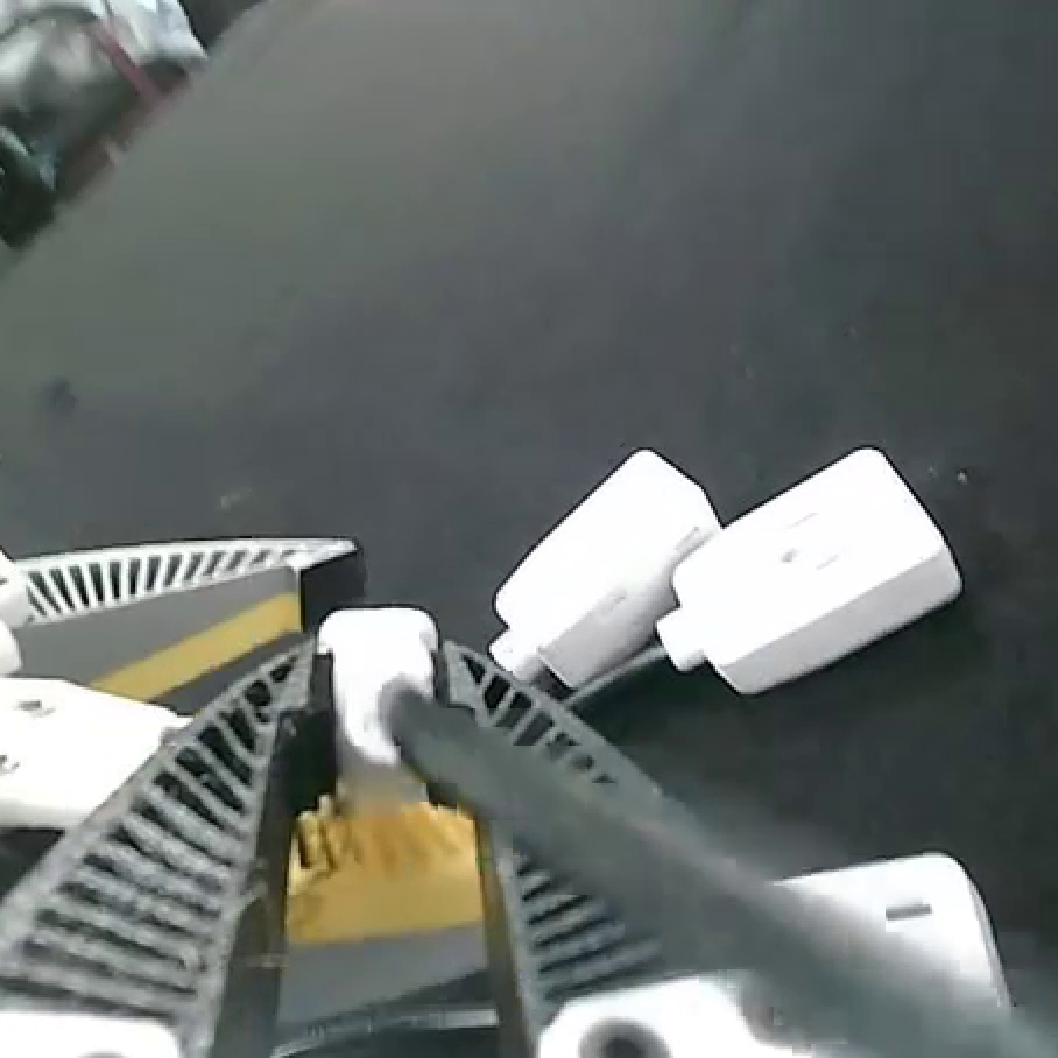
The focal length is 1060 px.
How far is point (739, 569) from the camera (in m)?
0.215
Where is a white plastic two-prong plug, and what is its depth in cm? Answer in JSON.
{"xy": [376, 653], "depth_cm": 12.7}
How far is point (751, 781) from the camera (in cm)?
20.9
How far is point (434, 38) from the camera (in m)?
0.504
